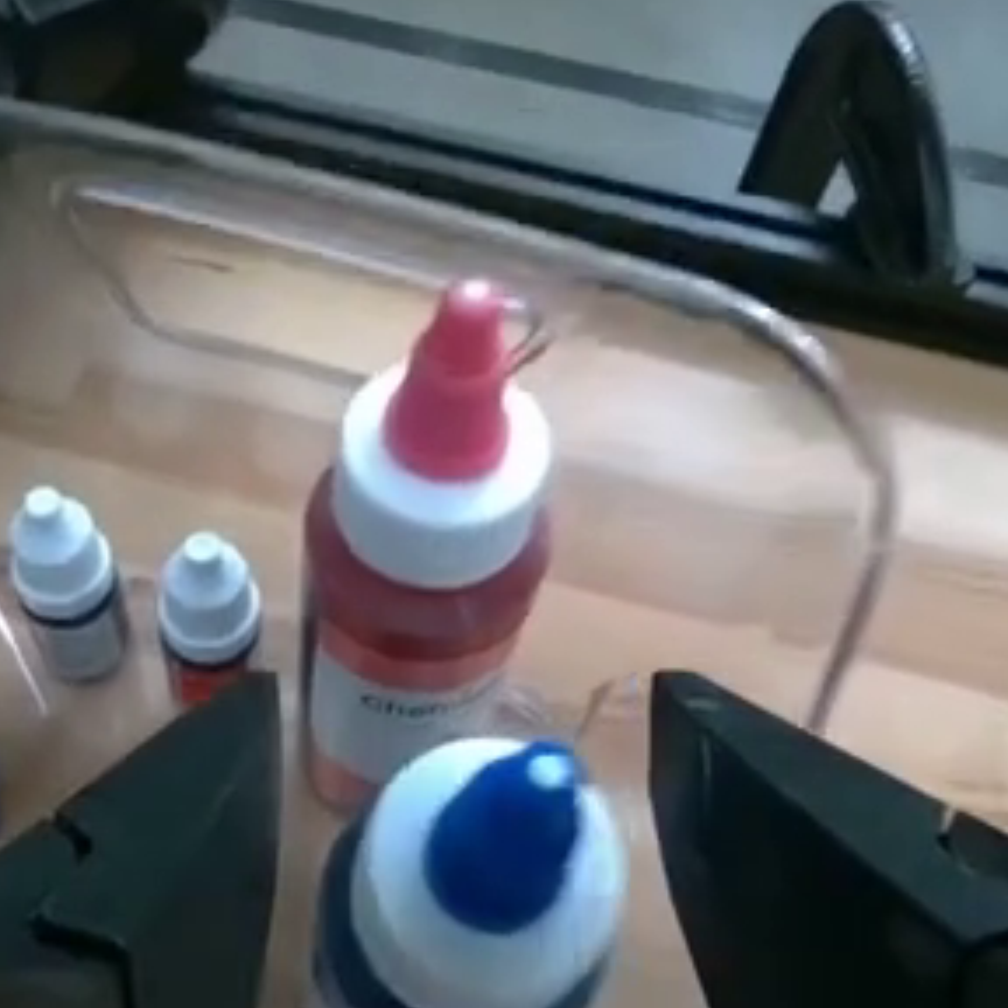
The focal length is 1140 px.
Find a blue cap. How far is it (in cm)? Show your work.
Pixel: (463, 869)
Opposite edges: (440, 813), (573, 854)
Apparent size = sqrt((573 - 440)^2 + (854 - 813)^2) = 139 px
Real size: about 1.3 cm
Depth = focal length * real size / apparent size = 1140 * 1.3 / 139 = 10.7 cm
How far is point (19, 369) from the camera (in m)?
0.277
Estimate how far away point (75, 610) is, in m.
0.210
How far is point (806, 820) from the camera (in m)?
0.075
